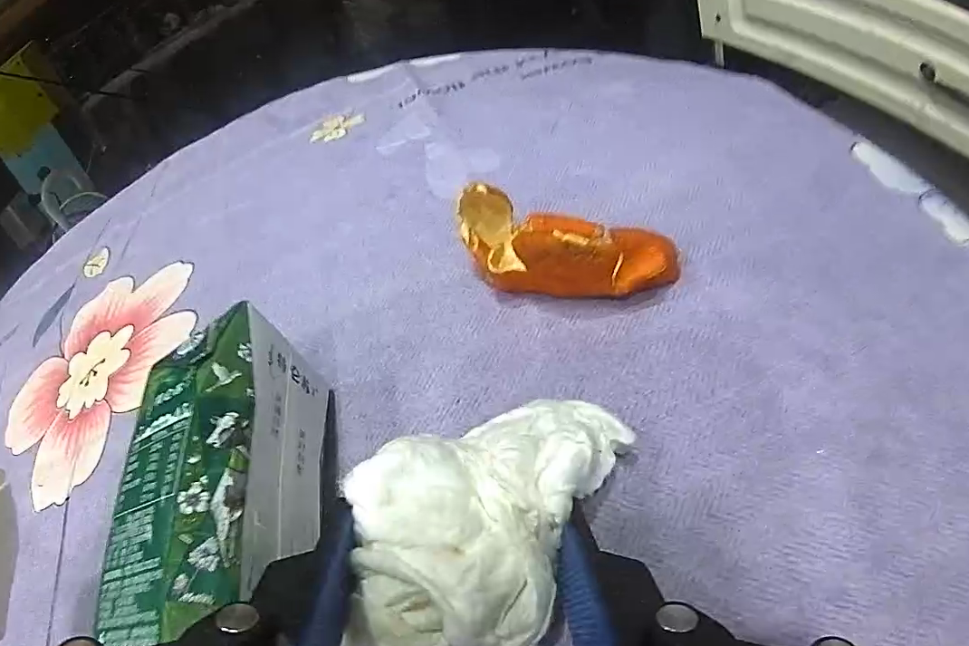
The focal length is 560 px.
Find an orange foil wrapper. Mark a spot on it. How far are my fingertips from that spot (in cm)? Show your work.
Where the fingertips would meet: pixel (461, 526), depth ≈ 12.9 cm
Orange foil wrapper: pixel (552, 254), depth ≈ 16.2 cm
Ahead = object depth - fingertip depth = 16.2 - 12.9 = 3.3 cm
Right of the fingertips ≈ 2.7 cm
Down from the fingertips ≈ -7.2 cm
Distance = sqrt(ahead^2 + right^2 + down^2) = sqrt(3.3^2 + 2.7^2 + (-7.2)^2) = 8.4 cm
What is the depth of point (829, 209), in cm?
16.4
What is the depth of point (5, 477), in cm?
22.7
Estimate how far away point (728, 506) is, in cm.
12.0
